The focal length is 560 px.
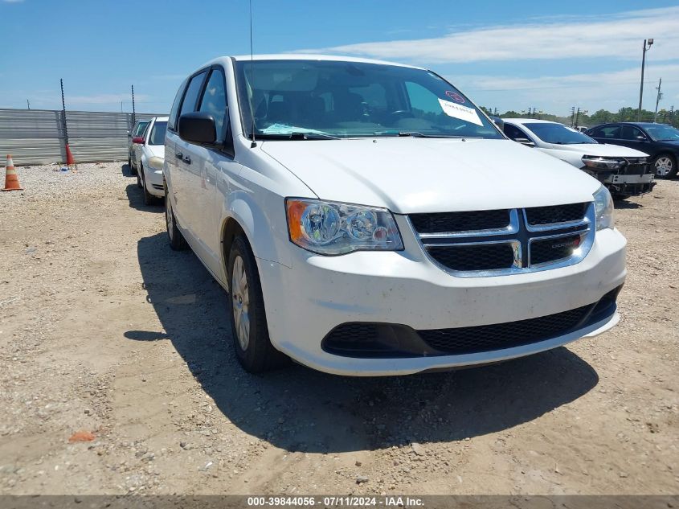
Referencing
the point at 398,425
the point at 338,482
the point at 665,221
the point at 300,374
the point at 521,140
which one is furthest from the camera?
the point at 521,140

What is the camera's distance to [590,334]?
2.93 metres

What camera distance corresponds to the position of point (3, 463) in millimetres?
2424

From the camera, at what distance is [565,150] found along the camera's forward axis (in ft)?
32.7

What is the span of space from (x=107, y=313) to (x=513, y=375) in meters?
3.03

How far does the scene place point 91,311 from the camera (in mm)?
4344

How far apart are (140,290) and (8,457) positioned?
99.1 inches

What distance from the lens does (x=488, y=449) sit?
8.34ft

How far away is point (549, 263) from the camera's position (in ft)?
8.81

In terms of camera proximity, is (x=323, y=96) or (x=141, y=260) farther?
(x=141, y=260)

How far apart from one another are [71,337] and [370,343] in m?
2.36

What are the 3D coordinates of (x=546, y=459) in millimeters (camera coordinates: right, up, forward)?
(921, -910, 2469)

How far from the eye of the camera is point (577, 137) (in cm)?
1083

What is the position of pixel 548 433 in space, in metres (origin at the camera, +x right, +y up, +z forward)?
(1.01, -0.86, 2.67)

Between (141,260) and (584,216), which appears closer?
(584,216)

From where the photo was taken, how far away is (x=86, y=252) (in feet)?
20.4

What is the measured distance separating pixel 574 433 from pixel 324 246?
4.95 ft

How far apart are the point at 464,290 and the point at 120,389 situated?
1.97 m

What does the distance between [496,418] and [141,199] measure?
9203 millimetres

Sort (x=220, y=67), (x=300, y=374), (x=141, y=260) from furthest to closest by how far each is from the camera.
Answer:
1. (x=141, y=260)
2. (x=220, y=67)
3. (x=300, y=374)

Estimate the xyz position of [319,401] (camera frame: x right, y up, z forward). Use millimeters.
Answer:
(-107, -780, 2947)

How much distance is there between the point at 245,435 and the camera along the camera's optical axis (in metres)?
2.66

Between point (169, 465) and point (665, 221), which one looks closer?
point (169, 465)
